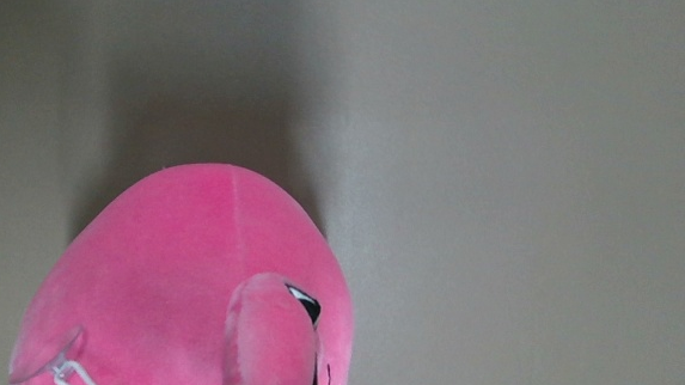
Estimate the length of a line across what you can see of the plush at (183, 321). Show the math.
Physical size ~ 13.7 cm
Opposite edges: (32, 300), (351, 345)
Apparent size = sqrt((351 - 32)**2 + (345 - 300)**2) = 322 px
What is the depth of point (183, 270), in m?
0.177
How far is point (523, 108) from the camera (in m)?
0.289
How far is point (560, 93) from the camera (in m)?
0.289
